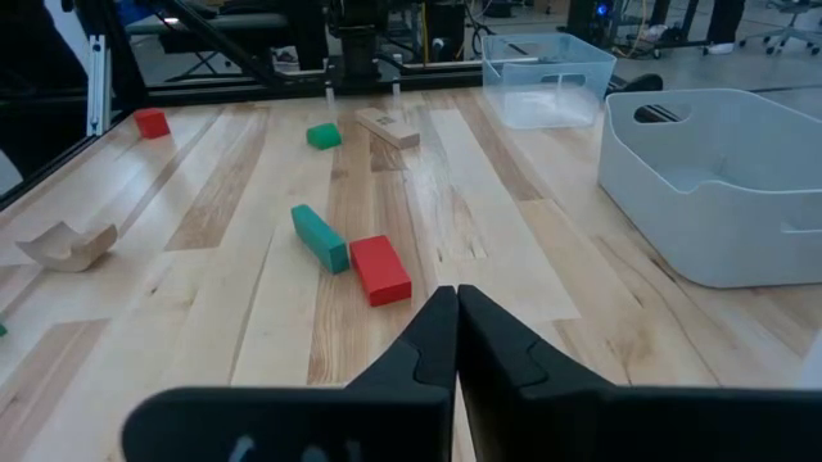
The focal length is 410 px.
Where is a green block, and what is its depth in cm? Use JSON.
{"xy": [324, 241], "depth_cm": 31.2}
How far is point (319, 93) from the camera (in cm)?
68.1
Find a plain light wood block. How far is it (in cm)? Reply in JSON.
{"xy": [64, 249], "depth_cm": 31.9}
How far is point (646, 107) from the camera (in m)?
0.405
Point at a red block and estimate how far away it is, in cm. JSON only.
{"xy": [375, 261], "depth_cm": 30.5}
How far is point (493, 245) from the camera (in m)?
0.339
